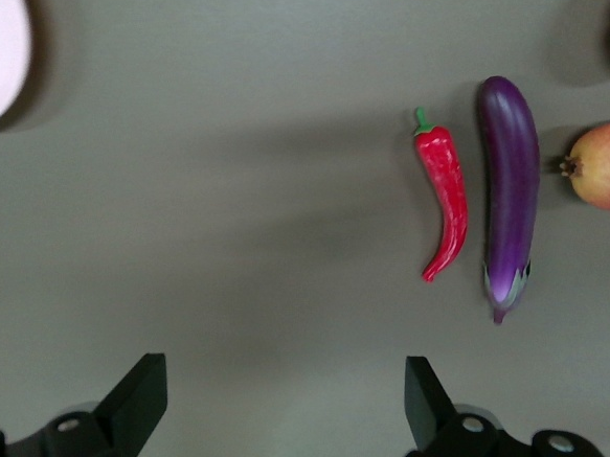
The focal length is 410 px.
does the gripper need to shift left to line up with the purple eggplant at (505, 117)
no
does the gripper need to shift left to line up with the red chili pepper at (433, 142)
no
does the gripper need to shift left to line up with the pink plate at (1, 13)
yes
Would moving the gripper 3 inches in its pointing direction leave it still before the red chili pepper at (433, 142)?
yes
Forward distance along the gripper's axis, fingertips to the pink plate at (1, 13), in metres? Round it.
I'd say 0.17 metres.
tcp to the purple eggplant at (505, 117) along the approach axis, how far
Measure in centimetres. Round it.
18 centimetres forward.
